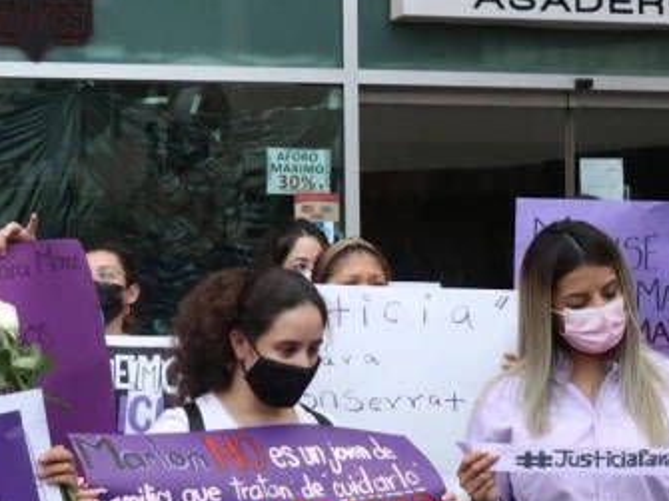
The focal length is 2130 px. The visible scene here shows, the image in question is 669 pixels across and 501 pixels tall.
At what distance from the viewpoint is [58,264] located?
16.7 feet

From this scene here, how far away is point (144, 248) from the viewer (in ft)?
29.1

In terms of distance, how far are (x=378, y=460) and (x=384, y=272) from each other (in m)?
1.67

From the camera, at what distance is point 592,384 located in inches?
189

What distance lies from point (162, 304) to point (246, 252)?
1.36 ft

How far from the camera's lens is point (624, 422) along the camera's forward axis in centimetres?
464

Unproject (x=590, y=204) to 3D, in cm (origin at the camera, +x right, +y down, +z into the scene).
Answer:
(77, -14, 640)

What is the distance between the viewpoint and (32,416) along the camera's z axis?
4021 millimetres

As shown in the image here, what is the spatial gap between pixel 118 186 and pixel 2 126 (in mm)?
521

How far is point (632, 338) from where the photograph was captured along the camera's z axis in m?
4.75

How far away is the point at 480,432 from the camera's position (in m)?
4.75

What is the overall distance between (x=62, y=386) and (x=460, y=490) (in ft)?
3.40

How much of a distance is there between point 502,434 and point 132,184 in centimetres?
443

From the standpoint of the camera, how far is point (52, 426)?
499cm

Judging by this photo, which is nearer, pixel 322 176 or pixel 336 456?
pixel 336 456

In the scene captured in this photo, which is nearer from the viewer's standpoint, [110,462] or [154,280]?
[110,462]

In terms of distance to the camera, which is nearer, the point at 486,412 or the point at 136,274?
the point at 486,412

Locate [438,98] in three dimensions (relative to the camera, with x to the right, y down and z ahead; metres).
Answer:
(0.45, -0.66, 9.25)

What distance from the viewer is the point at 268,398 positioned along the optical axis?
4316mm

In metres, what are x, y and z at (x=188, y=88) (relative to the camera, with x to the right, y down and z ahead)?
(-0.60, -0.67, 8.93)

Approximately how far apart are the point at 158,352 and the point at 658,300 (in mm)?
1497
